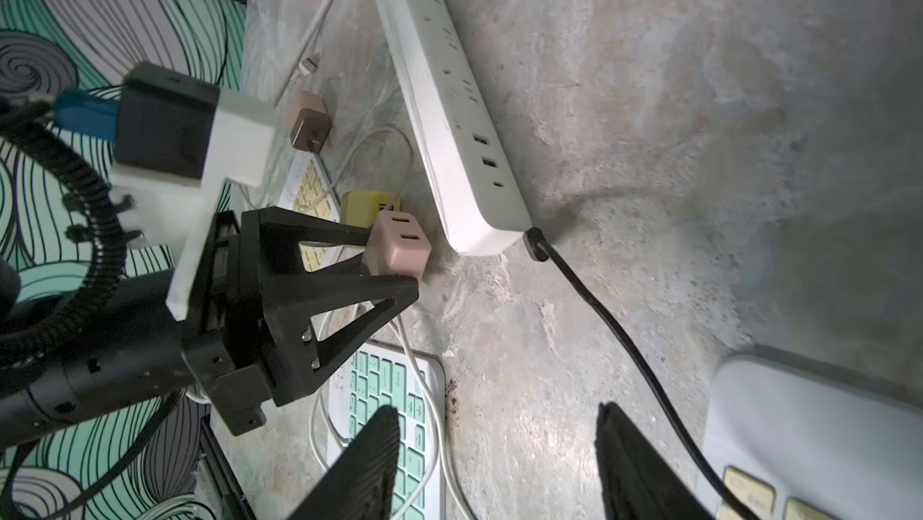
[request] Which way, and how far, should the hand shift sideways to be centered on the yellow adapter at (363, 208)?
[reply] 9.6 cm left
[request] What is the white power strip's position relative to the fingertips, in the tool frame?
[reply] 2.4 cm left, then 5.9 cm up, then 12.2 cm forward
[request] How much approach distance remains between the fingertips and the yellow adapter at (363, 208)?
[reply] 16.9 cm
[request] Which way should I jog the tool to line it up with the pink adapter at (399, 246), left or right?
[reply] left
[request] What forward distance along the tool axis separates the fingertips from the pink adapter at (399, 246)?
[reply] 12.1 cm
